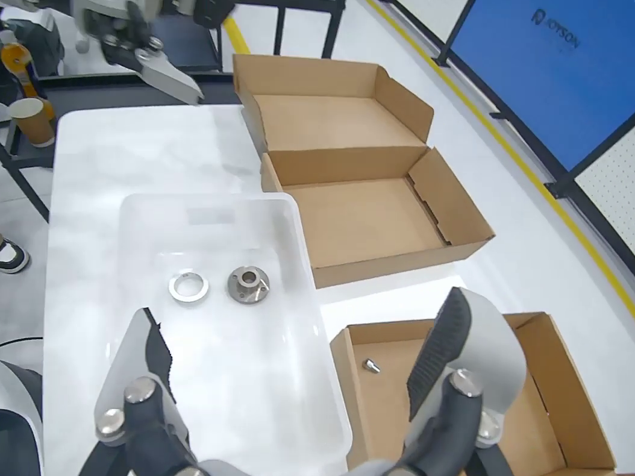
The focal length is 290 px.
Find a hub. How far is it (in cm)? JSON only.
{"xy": [246, 283], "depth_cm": 38.8}
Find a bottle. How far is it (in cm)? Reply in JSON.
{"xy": [7, 51], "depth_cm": 57.8}
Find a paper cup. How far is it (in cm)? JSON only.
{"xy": [32, 121], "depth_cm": 63.1}
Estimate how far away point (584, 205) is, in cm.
152.8
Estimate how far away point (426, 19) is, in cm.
214.6
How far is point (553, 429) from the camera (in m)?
0.379
